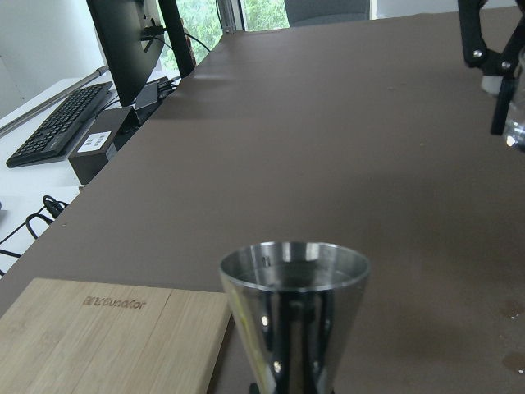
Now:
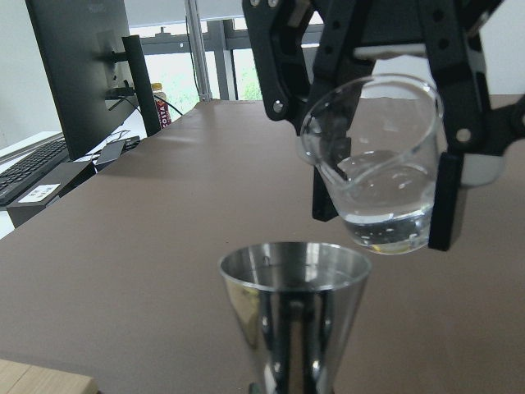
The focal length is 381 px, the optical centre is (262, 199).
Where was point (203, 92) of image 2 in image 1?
[226, 24]
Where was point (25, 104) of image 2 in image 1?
[32, 51]
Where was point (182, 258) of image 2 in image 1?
[264, 191]
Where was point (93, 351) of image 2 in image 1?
[216, 275]
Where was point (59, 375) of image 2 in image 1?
[200, 294]
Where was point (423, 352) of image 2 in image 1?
[506, 255]
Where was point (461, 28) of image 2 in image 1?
out of view
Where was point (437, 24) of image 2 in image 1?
out of view
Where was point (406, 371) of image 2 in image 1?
[494, 271]
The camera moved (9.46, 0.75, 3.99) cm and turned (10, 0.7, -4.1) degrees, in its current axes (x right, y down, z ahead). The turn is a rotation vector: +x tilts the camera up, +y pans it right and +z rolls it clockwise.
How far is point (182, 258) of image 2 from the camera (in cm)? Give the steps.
Same point in image 1: (264, 191)
Lens distortion: small
Without the rotation = (264, 191) rotated by (-10, -0.7, 4.1) degrees = (258, 258)
Disparity in x = 258 - 182 = 76 px
Pixels from centre = 258 - 262 = -4 px
Depth = (focal length · move right - pixels from centre · move ahead) / disparity = (381 · 9.46 - (-4) · 3.99) / 76 = (3604.26 - (-15.96)) / 76 = 3620.22 / 76 = 47.6 cm
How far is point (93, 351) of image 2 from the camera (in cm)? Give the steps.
Same point in image 1: (216, 275)
Lens distortion: small
Without the rotation = (216, 275) rotated by (-10, -0.7, 4.1) degrees = (201, 344)
Disparity in x = 201 - 93 = 108 px
Pixels from centre = 201 - 262 = -61 px
Depth = (focal length · move right - pixels from centre · move ahead) / disparity = (381 · 9.46 - (-61) · 3.99) / 108 = (3604.26 - (-243.39)) / 108 = 3847.65 / 108 = 35.6 cm
